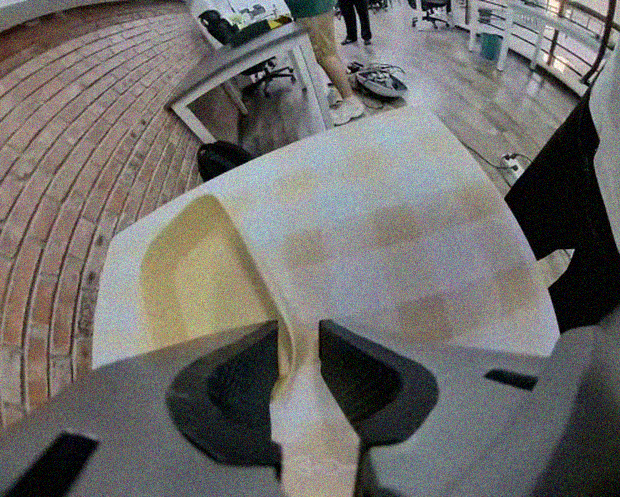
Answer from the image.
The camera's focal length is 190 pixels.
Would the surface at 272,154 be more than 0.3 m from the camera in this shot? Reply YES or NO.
NO
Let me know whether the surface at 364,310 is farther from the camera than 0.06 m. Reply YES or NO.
YES
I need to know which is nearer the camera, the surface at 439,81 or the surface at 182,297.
the surface at 182,297
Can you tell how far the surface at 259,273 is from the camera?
0.160 m
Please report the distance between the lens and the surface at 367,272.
0.140 m
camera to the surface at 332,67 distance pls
1.030 m
